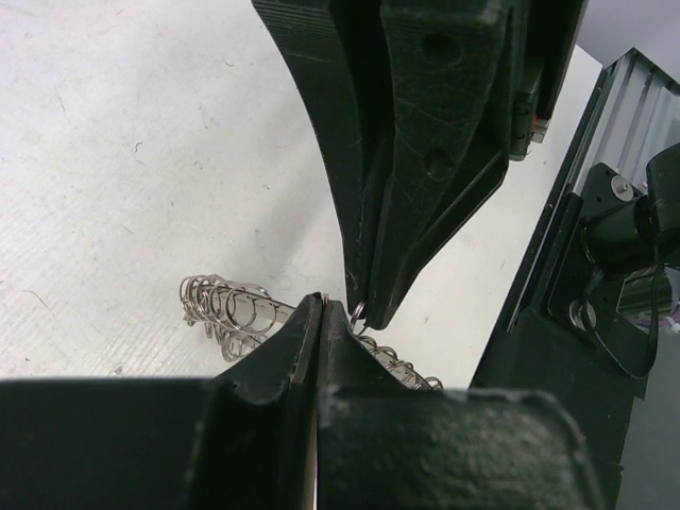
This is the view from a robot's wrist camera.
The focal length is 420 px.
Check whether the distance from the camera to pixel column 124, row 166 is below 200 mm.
no
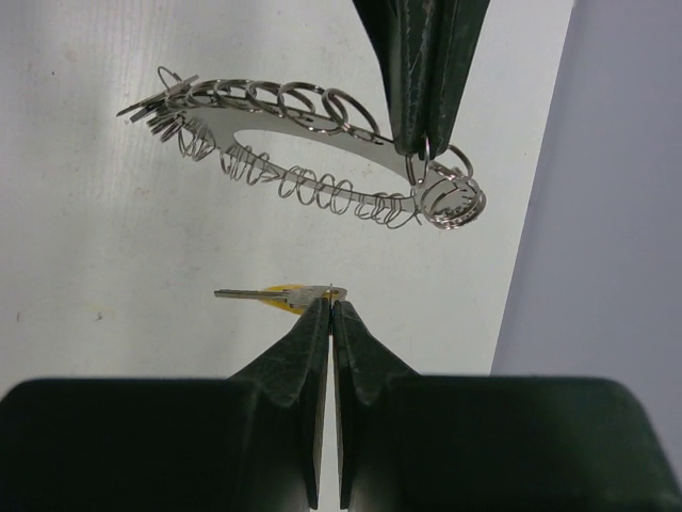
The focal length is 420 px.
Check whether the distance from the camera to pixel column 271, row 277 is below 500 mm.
yes
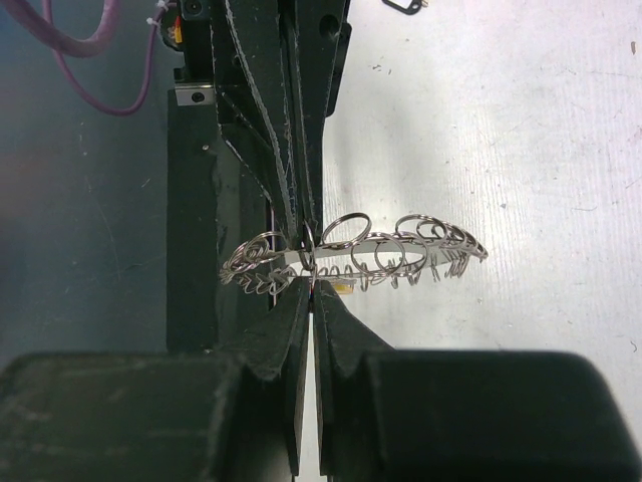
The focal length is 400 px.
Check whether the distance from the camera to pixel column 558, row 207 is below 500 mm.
yes
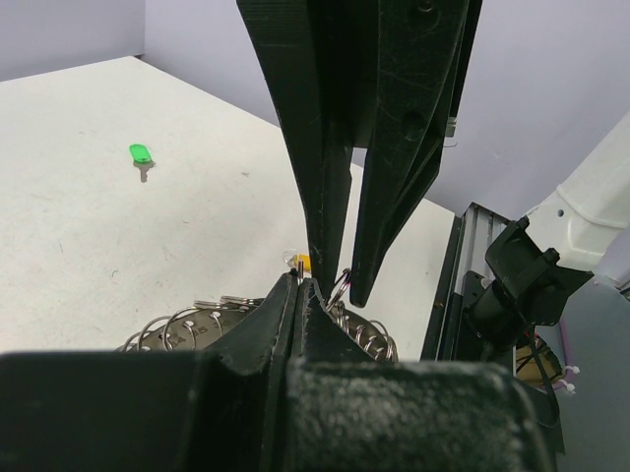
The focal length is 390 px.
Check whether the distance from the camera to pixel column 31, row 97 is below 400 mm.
no
